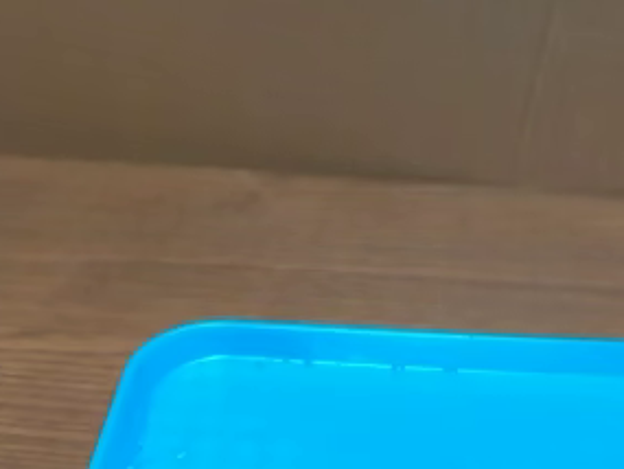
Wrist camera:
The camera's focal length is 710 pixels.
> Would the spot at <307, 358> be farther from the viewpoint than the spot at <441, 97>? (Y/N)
N.
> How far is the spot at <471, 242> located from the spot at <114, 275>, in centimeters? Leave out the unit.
25.2
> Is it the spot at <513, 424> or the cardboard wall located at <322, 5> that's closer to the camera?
spot at <513, 424>
